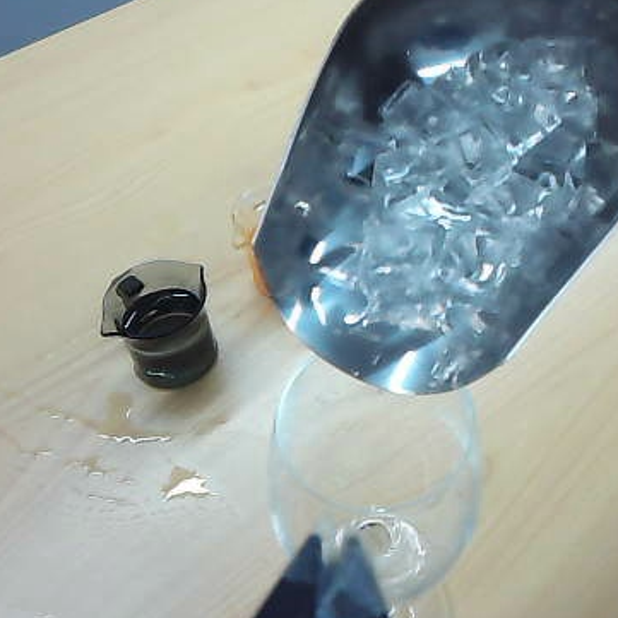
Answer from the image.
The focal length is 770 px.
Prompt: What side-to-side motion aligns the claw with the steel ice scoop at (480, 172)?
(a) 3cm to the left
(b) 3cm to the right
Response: (b) 3cm to the right

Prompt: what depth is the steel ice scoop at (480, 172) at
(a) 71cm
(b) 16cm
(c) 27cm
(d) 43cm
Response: (c) 27cm

